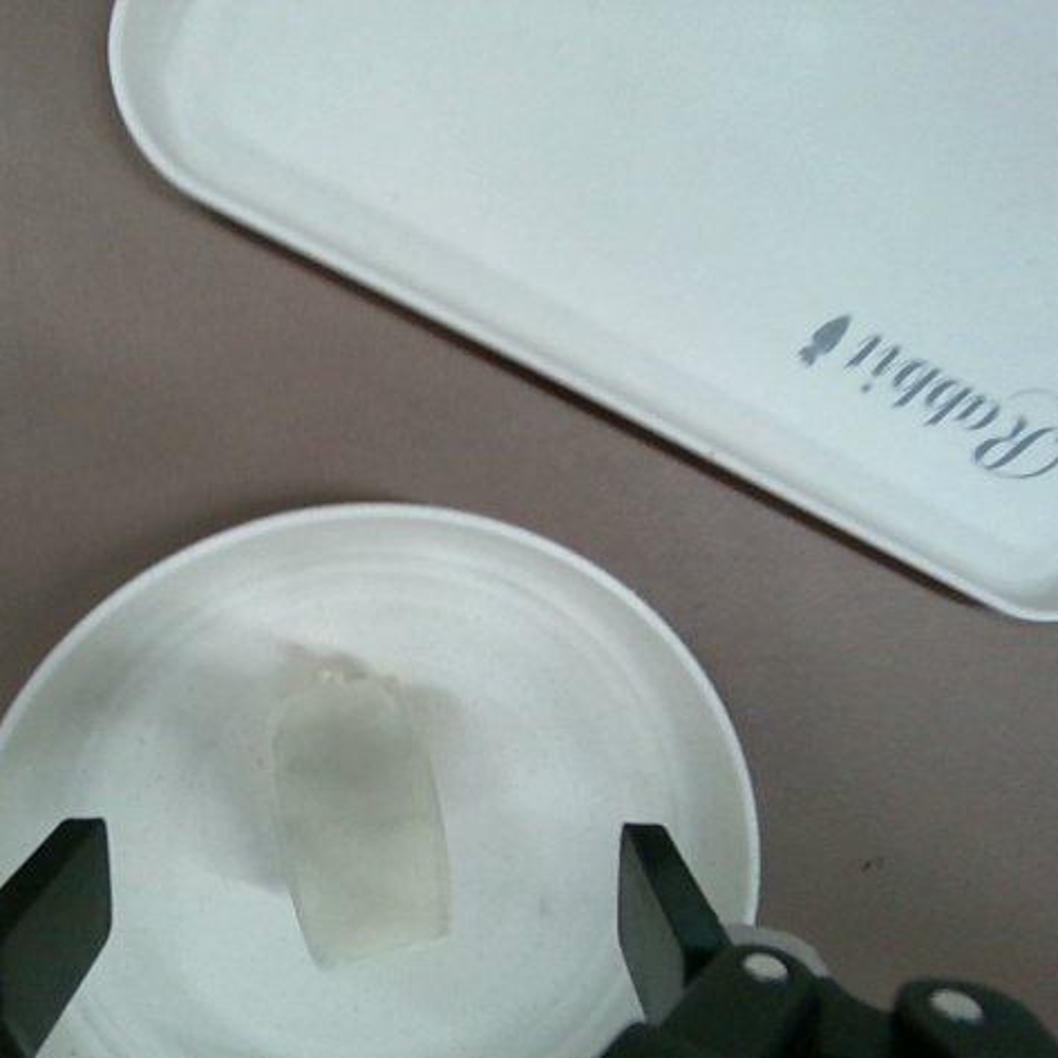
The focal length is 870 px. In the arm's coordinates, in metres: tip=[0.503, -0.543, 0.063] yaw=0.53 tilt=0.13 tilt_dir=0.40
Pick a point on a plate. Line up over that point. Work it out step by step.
Plate: at (567, 672)
Going straight down, the gripper lands at: (350, 767)
Offset right in the picture ≈ 0.057 m
Offset up in the picture ≈ 0.022 m
Picture right, in the arm's axes = (cos(yaw), sin(yaw)) = (cos(0.53), sin(0.53)) = (0.863, 0.506)
Picture up, in the arm's axes = (-sin(yaw), cos(yaw)) = (-0.506, 0.863)
Move = offset right · picture right + offset up · picture up = 0.057 · (0.863, 0.506) + 0.022 · (-0.506, 0.863) = (0.038, 0.048) m
Goal = tip + move = (0.503, -0.543) + (0.038, 0.048) = (0.541, -0.495) m
Distance to move = √(0.038² + 0.048²) = 0.061 m
Lined up already (within 0.02 m)? 0.061 ≥ 0.02, so no
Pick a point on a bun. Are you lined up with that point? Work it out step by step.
Bun: at (356, 817)
Going straight down, the gripper lands at: (350, 767)
Offset right in the picture ≈ 0.001 m
Offset up in the picture ≈ -0.012 m
Picture right, in the arm's axes = (cos(yaw), sin(yaw)) = (cos(0.53), sin(0.53)) = (0.863, 0.506)
Picture up, in the arm's axes = (-sin(yaw), cos(yaw)) = (-0.506, 0.863)
Move = offset right · picture right + offset up · picture up = 0.001 · (0.863, 0.506) + (-0.012) · (-0.506, 0.863) = (0.007, -0.010) m
Goal = tip + move = (0.503, -0.543) + (0.007, -0.010) = (0.510, -0.553) m
Distance to move = √(0.007² + (-0.010)²) = 0.012 m
Lined up (within 0.02 m)? 0.012 < 0.02, so yes
